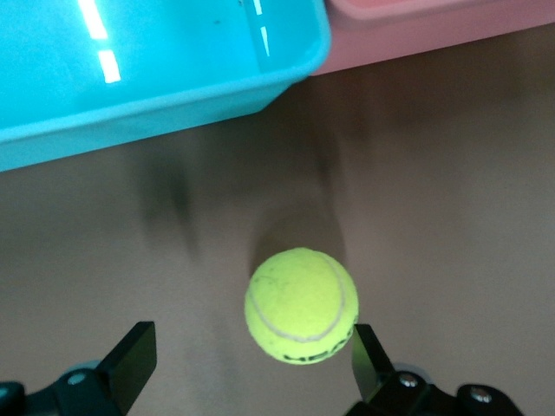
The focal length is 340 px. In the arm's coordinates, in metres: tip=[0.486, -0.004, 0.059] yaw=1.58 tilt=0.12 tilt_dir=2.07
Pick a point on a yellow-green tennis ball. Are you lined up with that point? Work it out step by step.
Yellow-green tennis ball: pixel (301, 299)
Spot straight below the gripper: (256, 324)
Gap right in the image ≈ 0.022 m
Gap up in the image ≈ 0.013 m
Image right, in the arm's axes = (cos(yaw), sin(yaw)) = (cos(1.58), sin(1.58)) = (-0.009, 1.000)
Image up, in the arm's axes = (-sin(yaw), cos(yaw)) = (-1.000, -0.009)
Move = gap right · image right + gap up · image up = 0.022 · (-0.009, 1.000) + 0.013 · (-1.000, -0.009) = (-0.013, 0.022) m
New position = tip + move = (0.486, -0.004) + (-0.013, 0.022) = (0.473, 0.018) m
Distance to move = √((-0.013)² + 0.022²) = 0.026 m
Lined up (within 0.02 m)? 0.026 ≥ 0.02, so no
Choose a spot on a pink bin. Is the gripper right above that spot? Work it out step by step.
Pink bin: pixel (373, 30)
Spot straight below the gripper: (256, 324)
Gap right in the image ≈ 0.050 m
Gap up in the image ≈ 0.137 m
Image right, in the arm's axes = (cos(yaw), sin(yaw)) = (cos(1.58), sin(1.58)) = (-0.009, 1.000)
Image up, in the arm's axes = (-sin(yaw), cos(yaw)) = (-1.000, -0.009)
Move = gap right · image right + gap up · image up = 0.050 · (-0.009, 1.000) + 0.137 · (-1.000, -0.009) = (-0.137, 0.049) m
New position = tip + move = (0.486, -0.004) + (-0.137, 0.049) = (0.349, 0.045) m
Distance to move = √((-0.137)² + 0.049²) = 0.145 m
Lined up (within 0.02 m)? 0.145 ≥ 0.02, so no
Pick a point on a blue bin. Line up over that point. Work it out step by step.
Blue bin: pixel (101, 74)
Spot straight below the gripper: (256, 324)
Gap right in the image ≈ -0.091 m
Gap up in the image ≈ 0.141 m
Image right, in the arm's axes = (cos(yaw), sin(yaw)) = (cos(1.58), sin(1.58)) = (-0.009, 1.000)
Image up, in the arm's axes = (-sin(yaw), cos(yaw)) = (-1.000, -0.009)
Move = gap right · image right + gap up · image up = -0.091 · (-0.009, 1.000) + 0.141 · (-1.000, -0.009) = (-0.140, -0.092) m
New position = tip + move = (0.486, -0.004) + (-0.140, -0.092) = (0.346, -0.096) m
Distance to move = √((-0.140)² + (-0.092)²) = 0.168 m
Lined up already (within 0.02 m)? 0.168 ≥ 0.02, so no
